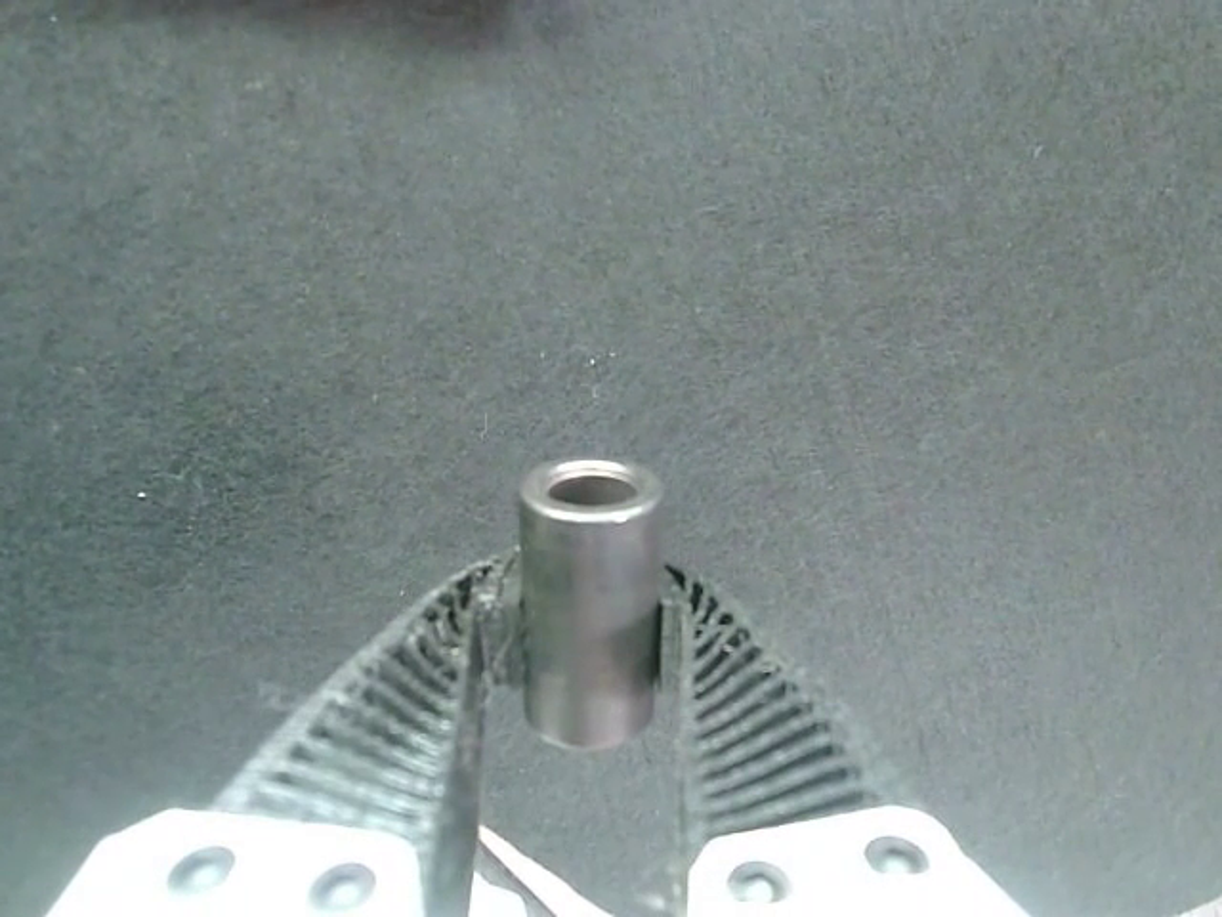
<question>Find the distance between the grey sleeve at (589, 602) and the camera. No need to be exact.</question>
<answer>12 centimeters</answer>
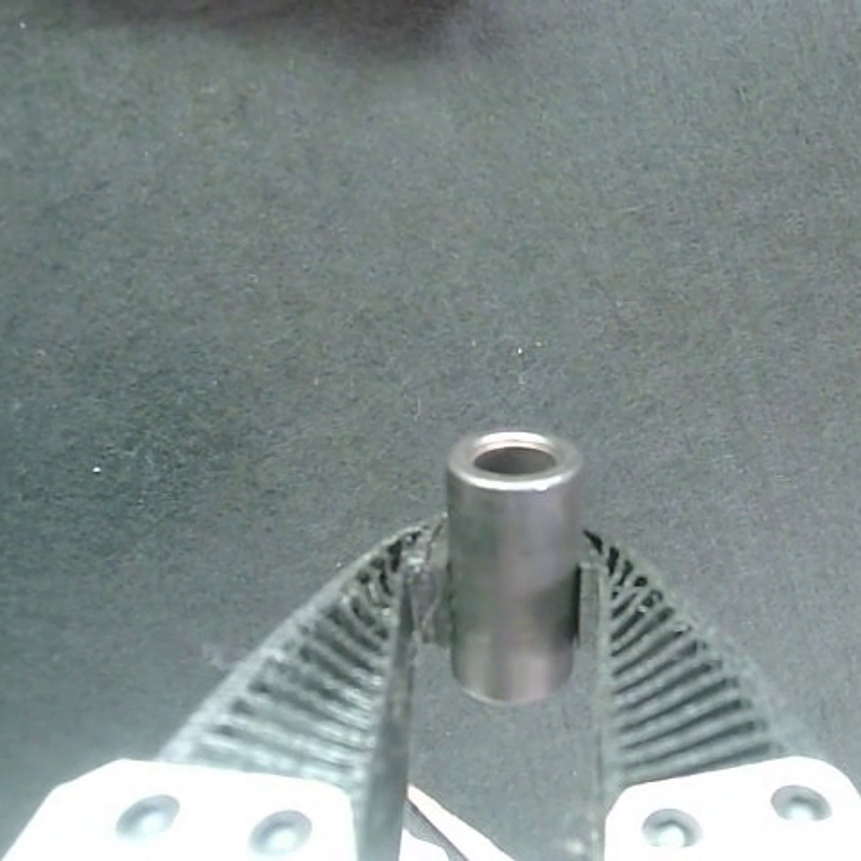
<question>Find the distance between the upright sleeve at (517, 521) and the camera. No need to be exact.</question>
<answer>11 centimeters</answer>
